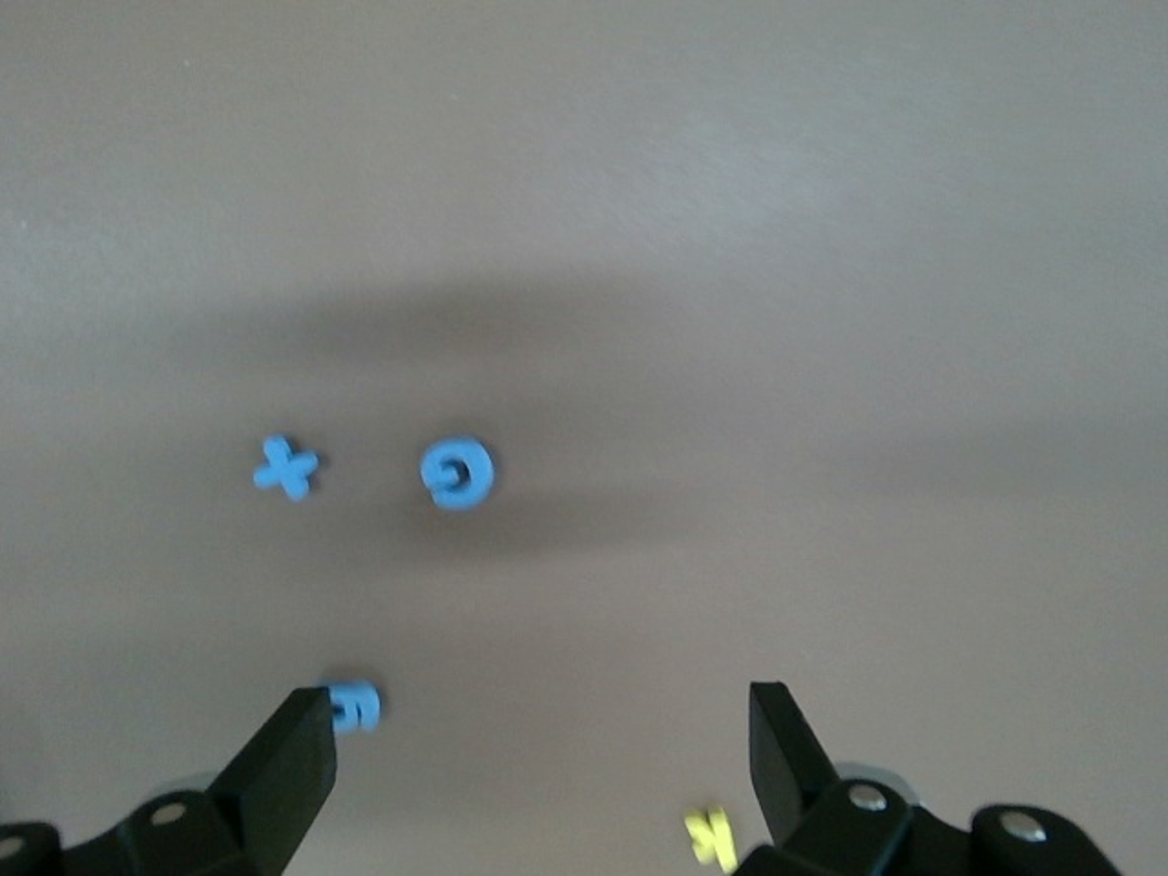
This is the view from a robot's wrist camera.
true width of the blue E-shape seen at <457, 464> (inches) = 1.3
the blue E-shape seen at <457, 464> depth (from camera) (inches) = 13.0
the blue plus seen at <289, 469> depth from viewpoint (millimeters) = 328
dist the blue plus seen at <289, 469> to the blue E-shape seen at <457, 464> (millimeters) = 78
